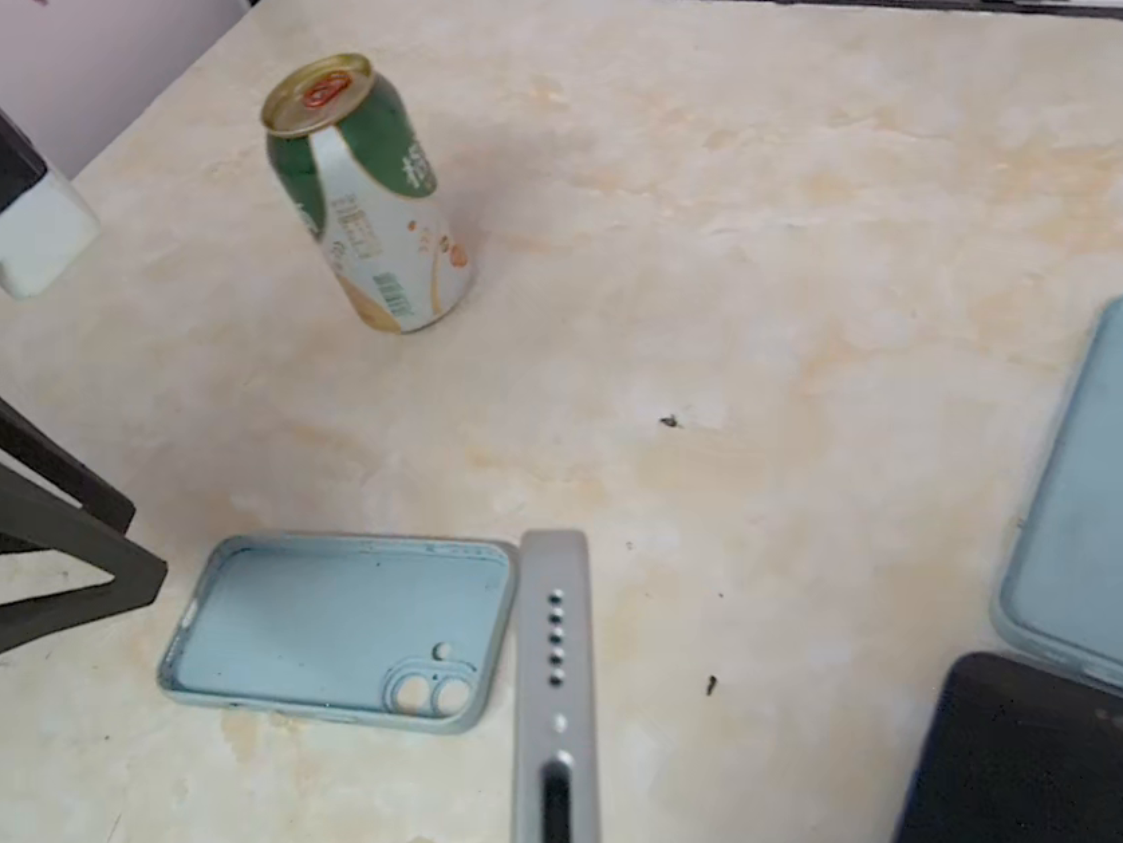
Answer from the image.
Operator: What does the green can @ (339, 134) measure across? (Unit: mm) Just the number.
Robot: 61
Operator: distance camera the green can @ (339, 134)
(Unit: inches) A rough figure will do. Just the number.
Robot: 15
